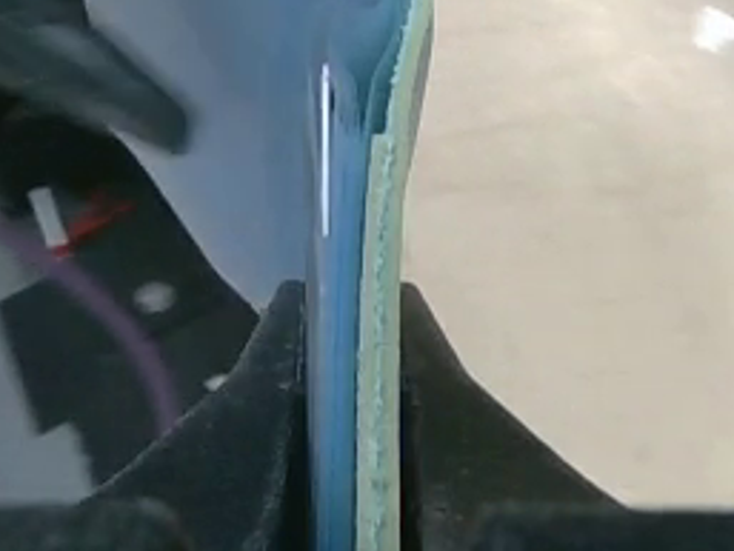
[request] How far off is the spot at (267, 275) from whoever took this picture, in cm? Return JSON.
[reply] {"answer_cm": 15.2}
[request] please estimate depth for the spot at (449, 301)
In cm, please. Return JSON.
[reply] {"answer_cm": 47.3}
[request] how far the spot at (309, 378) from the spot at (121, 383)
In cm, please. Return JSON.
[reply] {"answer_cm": 41.8}
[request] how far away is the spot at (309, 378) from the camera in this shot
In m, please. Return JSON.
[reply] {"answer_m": 0.105}
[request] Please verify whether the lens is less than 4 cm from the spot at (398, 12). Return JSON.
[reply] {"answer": false}
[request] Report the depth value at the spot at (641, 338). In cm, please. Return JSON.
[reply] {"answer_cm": 44.8}
